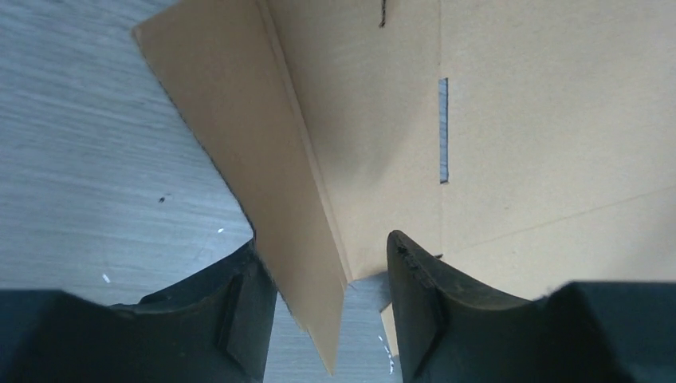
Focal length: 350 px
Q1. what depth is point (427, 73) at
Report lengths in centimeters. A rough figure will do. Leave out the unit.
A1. 14

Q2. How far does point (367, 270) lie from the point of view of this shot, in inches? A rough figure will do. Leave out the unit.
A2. 9

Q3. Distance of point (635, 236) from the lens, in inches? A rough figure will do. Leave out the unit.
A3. 10

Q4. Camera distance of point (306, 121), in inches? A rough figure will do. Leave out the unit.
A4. 6

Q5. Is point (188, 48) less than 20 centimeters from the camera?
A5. Yes

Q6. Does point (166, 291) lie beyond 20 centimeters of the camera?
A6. No

